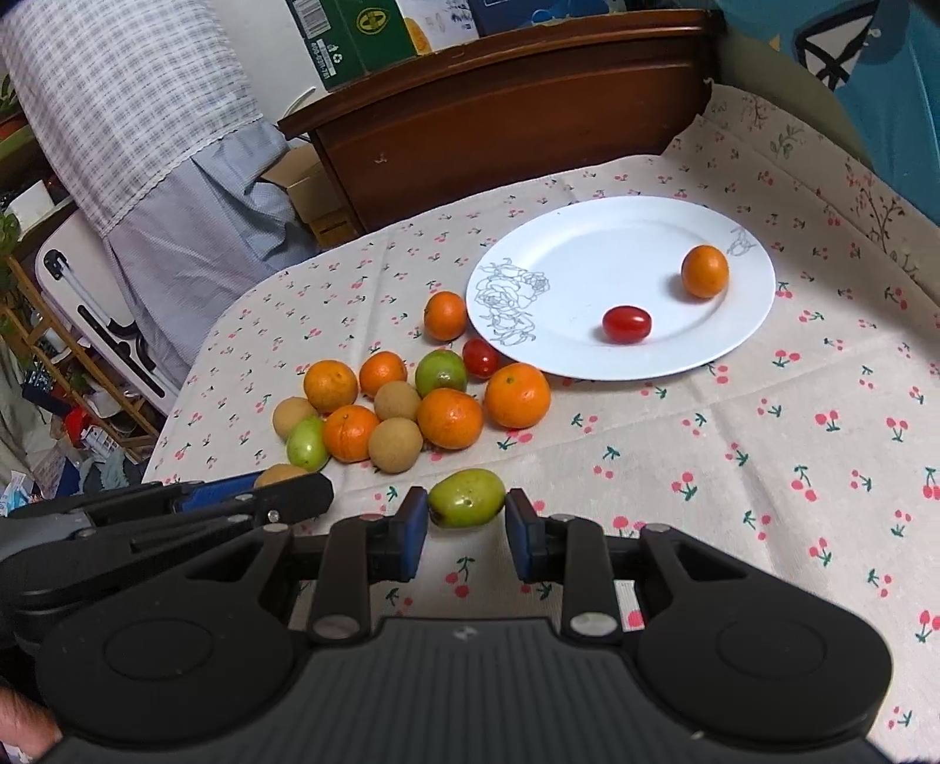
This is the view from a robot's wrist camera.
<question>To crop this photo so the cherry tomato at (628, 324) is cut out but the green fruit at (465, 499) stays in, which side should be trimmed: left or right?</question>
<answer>right</answer>
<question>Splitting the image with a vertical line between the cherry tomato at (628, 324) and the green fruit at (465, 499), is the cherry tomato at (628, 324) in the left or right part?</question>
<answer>right</answer>
